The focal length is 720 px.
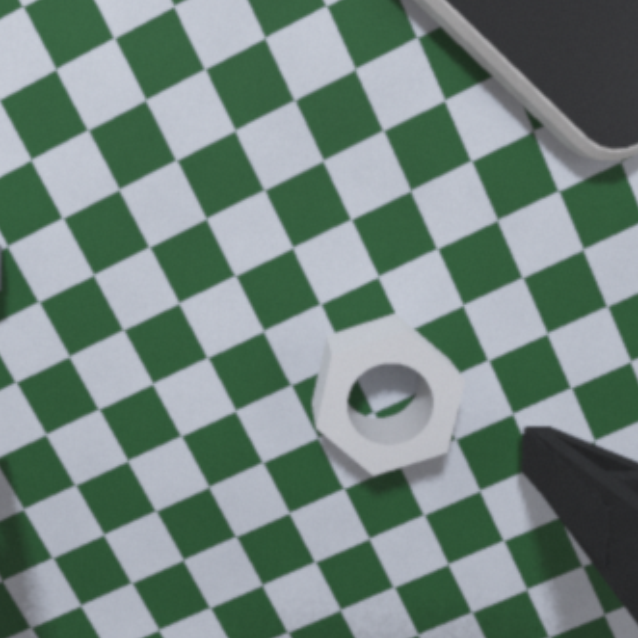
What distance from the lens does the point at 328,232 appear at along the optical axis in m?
0.14

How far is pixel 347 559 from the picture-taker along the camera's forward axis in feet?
0.54

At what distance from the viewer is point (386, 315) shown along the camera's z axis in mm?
150

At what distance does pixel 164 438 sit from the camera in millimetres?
154

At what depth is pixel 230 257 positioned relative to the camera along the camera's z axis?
145 mm

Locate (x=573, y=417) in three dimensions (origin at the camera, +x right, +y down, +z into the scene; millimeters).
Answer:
(53, 20, 158)

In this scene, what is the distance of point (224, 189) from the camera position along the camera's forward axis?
142 millimetres

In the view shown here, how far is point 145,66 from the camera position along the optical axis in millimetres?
135

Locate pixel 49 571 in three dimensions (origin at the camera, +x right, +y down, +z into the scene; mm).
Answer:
(-60, 56, 160)

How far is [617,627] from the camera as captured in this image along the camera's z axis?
0.562 ft

